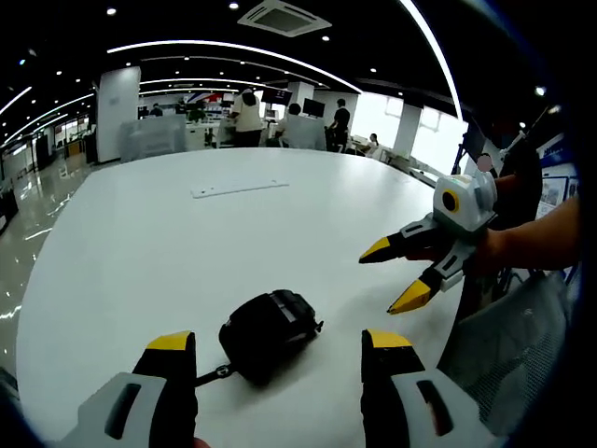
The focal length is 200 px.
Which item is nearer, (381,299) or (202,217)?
(381,299)

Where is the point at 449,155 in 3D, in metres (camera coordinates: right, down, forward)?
(4.013, -2.001, 3.402)

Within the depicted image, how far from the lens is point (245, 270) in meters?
0.283

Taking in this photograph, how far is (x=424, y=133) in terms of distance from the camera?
12.513 ft

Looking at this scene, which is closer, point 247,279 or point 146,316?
point 146,316

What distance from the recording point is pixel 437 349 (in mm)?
192

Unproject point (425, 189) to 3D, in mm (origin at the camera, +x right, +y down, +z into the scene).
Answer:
(876, -292, 1014)

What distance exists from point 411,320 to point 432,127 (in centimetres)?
574.8

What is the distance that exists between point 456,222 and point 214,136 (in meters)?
3.546

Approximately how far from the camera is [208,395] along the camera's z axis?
0.134 meters

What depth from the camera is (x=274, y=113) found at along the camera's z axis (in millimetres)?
4569

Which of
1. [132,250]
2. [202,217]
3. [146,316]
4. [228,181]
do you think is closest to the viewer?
[146,316]

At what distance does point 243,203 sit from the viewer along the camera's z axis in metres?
0.447

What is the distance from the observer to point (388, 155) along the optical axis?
155.43 inches

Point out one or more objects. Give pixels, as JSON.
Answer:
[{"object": "ceiling strips", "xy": [233, 47]}]

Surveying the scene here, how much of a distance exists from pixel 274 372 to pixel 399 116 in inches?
246.82

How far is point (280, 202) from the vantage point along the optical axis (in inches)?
19.03

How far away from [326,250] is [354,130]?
6709 mm
